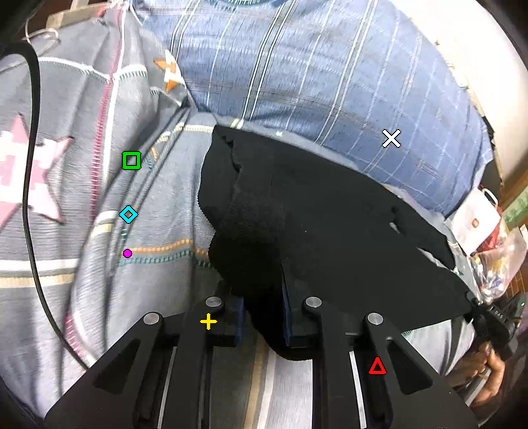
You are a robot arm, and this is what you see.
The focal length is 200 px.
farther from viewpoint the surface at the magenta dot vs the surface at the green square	The surface at the green square
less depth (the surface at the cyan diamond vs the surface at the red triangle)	The surface at the red triangle
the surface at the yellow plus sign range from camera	69 millimeters
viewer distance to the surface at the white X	379 millimeters
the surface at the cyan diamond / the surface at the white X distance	511 millimeters
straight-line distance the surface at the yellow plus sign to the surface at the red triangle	64 millimeters
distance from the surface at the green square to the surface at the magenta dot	95 millimeters
